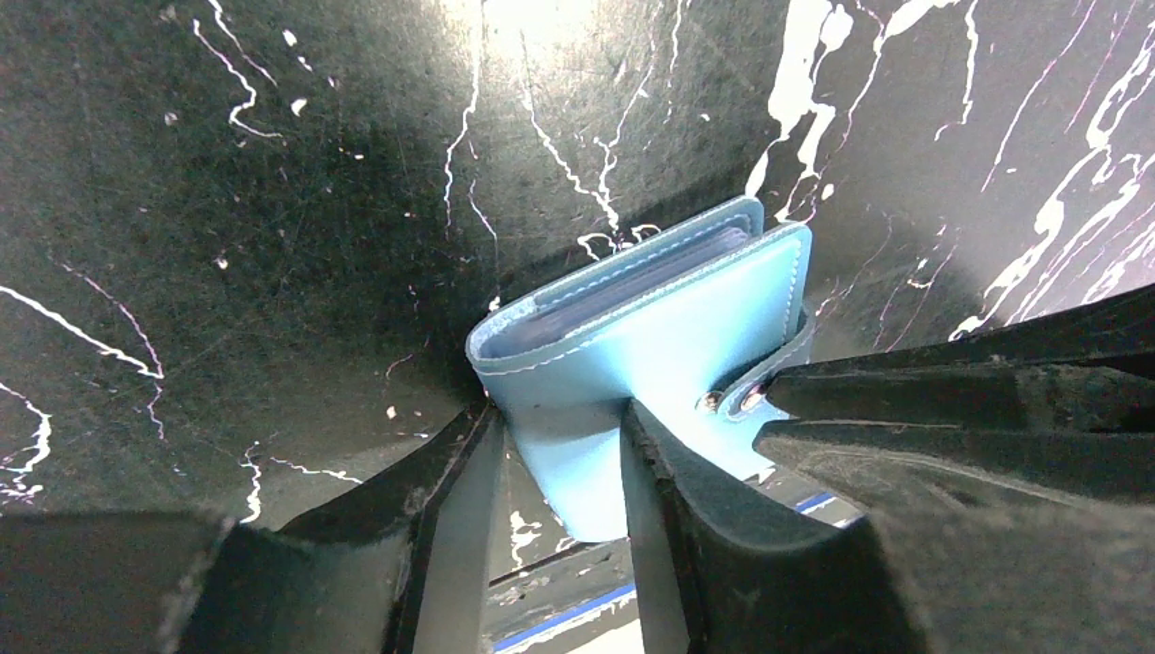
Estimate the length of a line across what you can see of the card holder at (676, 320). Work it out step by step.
Real size: about 7.7 cm
Opposite edges: (516, 442), (802, 308)
Size in pixels = sqrt((802 - 516)^2 + (442 - 308)^2) = 316 px
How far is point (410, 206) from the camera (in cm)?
10.2
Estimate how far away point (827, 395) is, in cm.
14.9
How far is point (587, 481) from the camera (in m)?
0.16
